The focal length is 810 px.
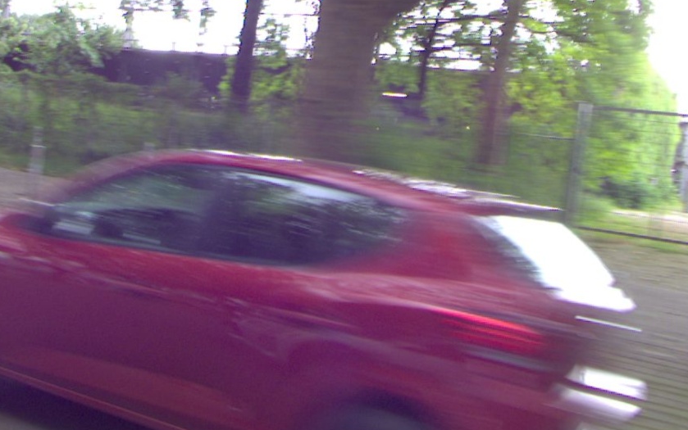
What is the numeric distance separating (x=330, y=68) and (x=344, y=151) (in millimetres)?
758

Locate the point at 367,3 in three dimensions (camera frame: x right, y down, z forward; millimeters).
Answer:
(197, -1726, 6789)

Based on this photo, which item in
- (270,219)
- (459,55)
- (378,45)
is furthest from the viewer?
(459,55)

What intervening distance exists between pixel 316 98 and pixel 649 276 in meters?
7.42

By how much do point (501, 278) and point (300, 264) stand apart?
4.40ft

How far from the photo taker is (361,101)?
6.94 m

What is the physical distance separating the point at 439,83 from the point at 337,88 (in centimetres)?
2263

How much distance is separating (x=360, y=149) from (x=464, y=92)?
2119cm

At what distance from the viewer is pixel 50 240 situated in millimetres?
3952

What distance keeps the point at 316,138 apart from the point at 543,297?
157 inches

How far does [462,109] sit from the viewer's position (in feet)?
89.9

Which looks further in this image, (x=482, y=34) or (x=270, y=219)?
(x=482, y=34)

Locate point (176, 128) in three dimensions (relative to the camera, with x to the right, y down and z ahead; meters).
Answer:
(-3.76, -1.88, 17.81)

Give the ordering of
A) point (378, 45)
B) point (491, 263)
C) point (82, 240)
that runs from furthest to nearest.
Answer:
point (378, 45)
point (82, 240)
point (491, 263)

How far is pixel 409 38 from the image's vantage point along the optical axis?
2494 centimetres

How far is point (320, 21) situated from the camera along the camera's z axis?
6.90 m

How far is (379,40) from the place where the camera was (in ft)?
22.7

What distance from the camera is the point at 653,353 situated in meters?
7.36

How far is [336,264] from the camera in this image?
3.31 metres

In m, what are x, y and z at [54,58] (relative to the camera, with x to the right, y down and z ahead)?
(-15.00, -7.76, 40.39)

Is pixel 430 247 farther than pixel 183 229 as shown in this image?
No

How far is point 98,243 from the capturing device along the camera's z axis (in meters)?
3.90

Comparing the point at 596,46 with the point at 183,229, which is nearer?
the point at 183,229
